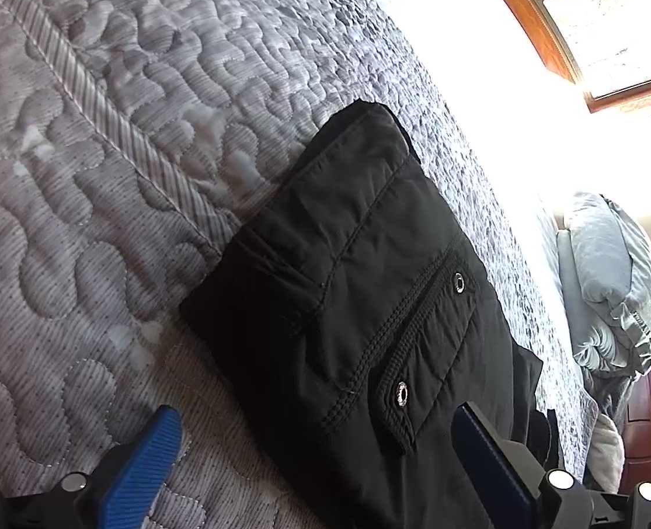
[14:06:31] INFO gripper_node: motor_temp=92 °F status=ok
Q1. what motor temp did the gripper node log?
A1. 92 °f

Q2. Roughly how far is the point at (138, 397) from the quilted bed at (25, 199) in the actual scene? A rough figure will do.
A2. 8cm

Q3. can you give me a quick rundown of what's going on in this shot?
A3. a dark folded garment is lying on a grey quilted bedspread, with gripper fingers showing along the bottom edge. off to the right there's a pile of pale bedding, and a wood-framed window is up in the top corner.

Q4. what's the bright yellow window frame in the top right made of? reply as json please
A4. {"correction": "the frame isn't bright yellow, it's brown", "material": "looks like wood"}

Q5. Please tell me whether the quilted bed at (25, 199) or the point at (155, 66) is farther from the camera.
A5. The point at (155, 66)

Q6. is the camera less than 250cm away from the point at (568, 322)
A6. Yes

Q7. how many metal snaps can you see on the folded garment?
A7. there are two metal snaps showing on it.

